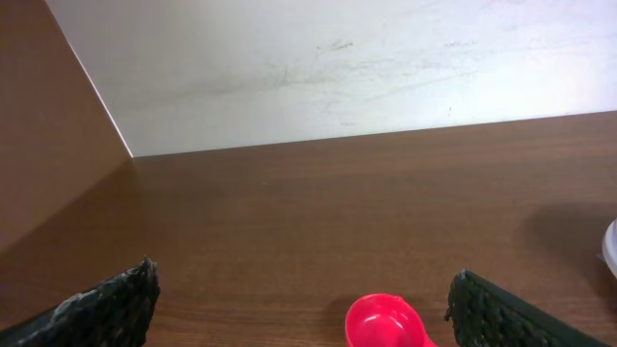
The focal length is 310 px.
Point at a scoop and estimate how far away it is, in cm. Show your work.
Location: (384, 324)
Edges: (345, 320), (420, 320)
Span in pixels = 420 - 345 = 75 px
True span ≈ 5.9 cm
Depth = focal length * true span / span in pixels = 310 * 5.9 / 75 = 24.4 cm
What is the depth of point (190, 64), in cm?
60.0
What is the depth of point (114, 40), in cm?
60.0
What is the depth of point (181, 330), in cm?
29.4
